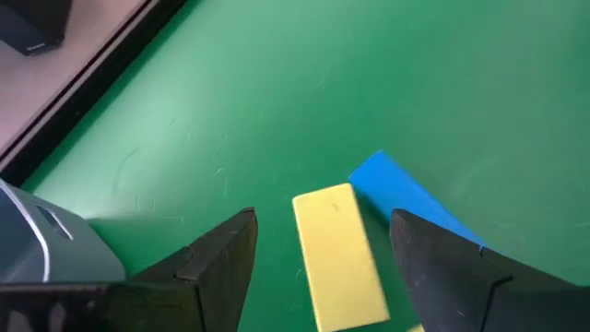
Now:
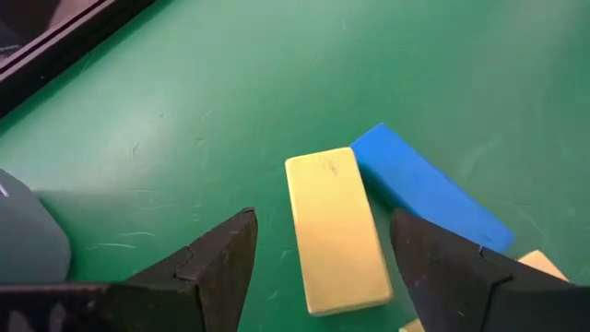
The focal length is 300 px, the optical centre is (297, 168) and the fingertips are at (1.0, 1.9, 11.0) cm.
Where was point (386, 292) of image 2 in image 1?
[384, 315]
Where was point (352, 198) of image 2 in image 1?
[351, 232]
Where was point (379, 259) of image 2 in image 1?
[377, 287]
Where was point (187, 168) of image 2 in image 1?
[211, 195]
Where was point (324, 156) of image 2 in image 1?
[326, 193]
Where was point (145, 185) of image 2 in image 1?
[176, 212]
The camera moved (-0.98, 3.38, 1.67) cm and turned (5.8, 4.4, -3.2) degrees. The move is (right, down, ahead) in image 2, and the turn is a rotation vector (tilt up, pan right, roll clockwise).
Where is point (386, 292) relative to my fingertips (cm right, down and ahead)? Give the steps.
In image 1: (384, 315)
Lens distortion: small
Corrected for the turn = (384, 315) rotated by (-5.8, -4.4, 3.2) degrees = (354, 356)
Disparity in y = 356 - 292 = 64 px
Pixels from centre = 356 - 168 = 188 px
Depth = (focal length * move down - pixels from centre * move ahead) / disparity = (300 * 3.38 - 188 * 1.67) / 64 = (1014 - 313.96) / 64 = 700.04 / 64 = 10.9 cm
Right of the camera = (x - centre x) * depth / focal length = (386 - 297) * 10.9 / 300 = 3.2 cm
Down from the camera = (y - centre y) * depth / focal length = (292 - 168) * 10.9 / 300 = 4.5 cm
Offset = (right, down, depth) - fingertips = (3.2, 4.5, 10.9) - (1.0, 1.9, 11.0) = (2.2, 2.6, -0.1) cm
Between the fingers? no
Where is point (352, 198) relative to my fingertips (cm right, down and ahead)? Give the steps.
In image 1: (351, 232)
Lens distortion: small
Corrected for the turn = (351, 232) rotated by (-5.8, -4.4, 3.2) degrees = (324, 266)
Disparity in y = 266 - 198 = 68 px
Pixels from centre = 266 - 168 = 98 px
Depth = (focal length * move down - pixels from centre * move ahead) / disparity = (300 * 3.38 - 98 * 1.67) / 68 = (1014 - 163.66) / 68 = 850.34 / 68 = 12.5 cm
Right of the camera = (x - centre x) * depth / focal length = (352 - 297) * 12.5 / 300 = 2.3 cm
Down from the camera = (y - centre y) * depth / focal length = (198 - 168) * 12.5 / 300 = 1.2 cm
Offset = (right, down, depth) - fingertips = (2.3, 1.2, 12.5) - (1.0, 1.9, 11.0) = (1.3, -0.7, 1.5) cm
Between the fingers? no
